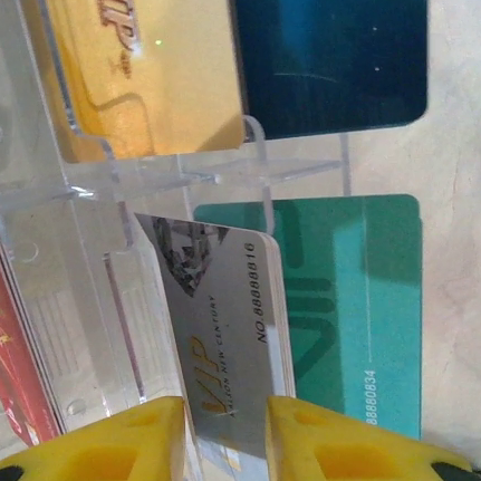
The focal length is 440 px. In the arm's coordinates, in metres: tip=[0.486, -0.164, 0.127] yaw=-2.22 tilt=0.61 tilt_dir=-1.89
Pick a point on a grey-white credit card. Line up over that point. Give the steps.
Grey-white credit card: pixel (222, 332)
Where the gripper would land: (82, 288)
Error right in the image: about 0.009 m
Error up in the image: about 0.013 m (measured in the arm's xy plane; from this camera angle, the point appears below the landing spot)
Image right, in the arm's axes = (cos(yaw), sin(yaw)) = (cos(-2.22), sin(-2.22)) = (-0.605, -0.797)
Image up, in the arm's axes = (-sin(yaw), cos(yaw)) = (0.797, -0.605)
Move = error right * image right + error up * image up = 0.009 * (-0.605, -0.797) + 0.013 * (0.797, -0.605) = (0.005, -0.015) m
Goal = tip + move = (0.486, -0.164) + (0.005, -0.015) = (0.491, -0.179) m
Distance to move = sqrt(0.005^2 + (-0.015)^2) = 0.016 m
Already lined up (within 0.02 m)? 0.016 < 0.02, so yes
